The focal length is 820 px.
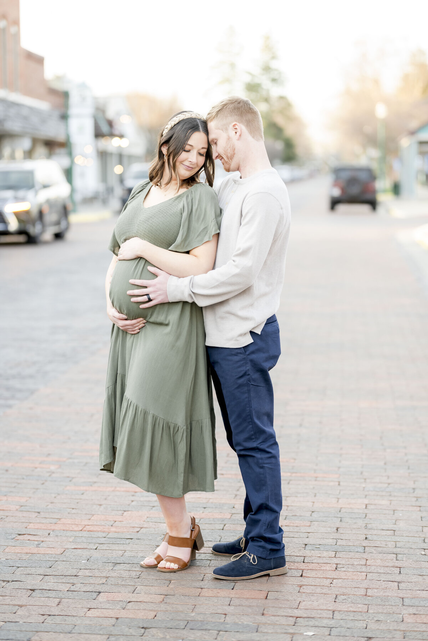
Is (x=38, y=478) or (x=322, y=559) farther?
(x=38, y=478)

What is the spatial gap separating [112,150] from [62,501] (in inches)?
2086

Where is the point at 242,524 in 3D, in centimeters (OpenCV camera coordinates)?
(14, 101, 404)

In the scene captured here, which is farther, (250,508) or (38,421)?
(38,421)

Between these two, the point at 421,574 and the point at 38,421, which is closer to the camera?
the point at 421,574

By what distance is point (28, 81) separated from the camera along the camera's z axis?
3394cm

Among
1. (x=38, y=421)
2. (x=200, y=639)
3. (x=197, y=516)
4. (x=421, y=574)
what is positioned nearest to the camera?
(x=200, y=639)

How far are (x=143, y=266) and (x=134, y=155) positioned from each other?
64304mm

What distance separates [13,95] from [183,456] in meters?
31.1

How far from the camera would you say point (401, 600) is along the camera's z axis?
3217mm

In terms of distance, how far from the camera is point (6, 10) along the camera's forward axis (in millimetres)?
31531

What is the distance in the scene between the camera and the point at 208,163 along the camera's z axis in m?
3.40

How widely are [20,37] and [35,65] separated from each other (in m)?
1.97

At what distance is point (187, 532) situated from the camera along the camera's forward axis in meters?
3.56

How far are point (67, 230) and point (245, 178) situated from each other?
2007 cm

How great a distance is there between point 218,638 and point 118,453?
0.85 metres

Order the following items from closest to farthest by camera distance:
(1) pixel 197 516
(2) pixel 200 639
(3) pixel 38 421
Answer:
(2) pixel 200 639 → (1) pixel 197 516 → (3) pixel 38 421

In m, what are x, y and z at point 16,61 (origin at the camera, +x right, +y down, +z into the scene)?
(-7.87, -10.34, 32.66)

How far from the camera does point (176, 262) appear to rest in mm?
3289

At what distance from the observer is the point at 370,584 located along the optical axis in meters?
3.35

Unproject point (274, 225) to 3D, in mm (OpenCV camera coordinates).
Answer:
(236, -373, 3205)

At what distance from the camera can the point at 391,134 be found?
5994cm

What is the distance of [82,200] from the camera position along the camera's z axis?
41719 millimetres
